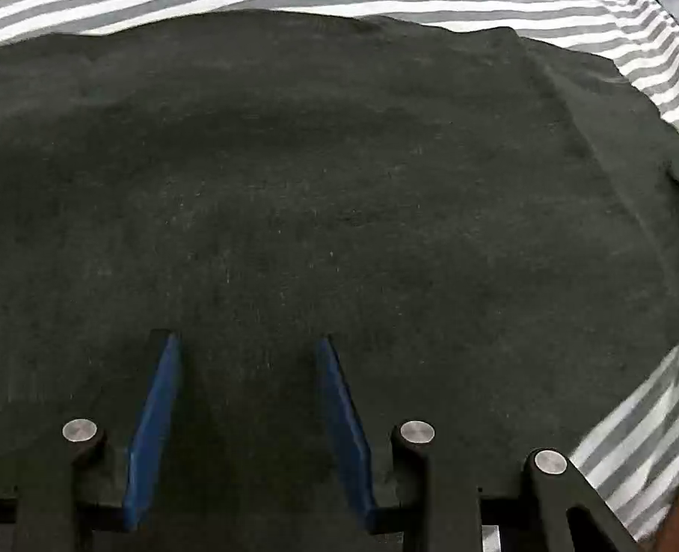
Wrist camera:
the spot at (96,129) z distance from camera (cm): 13.3
real distance the spot at (184,480) to the spot at (132,307) (cm): 4.9
distance from the spot at (45,59) to the spot at (236,129) (cm): 8.4
the spot at (236,129) camera depth (cm): 15.0
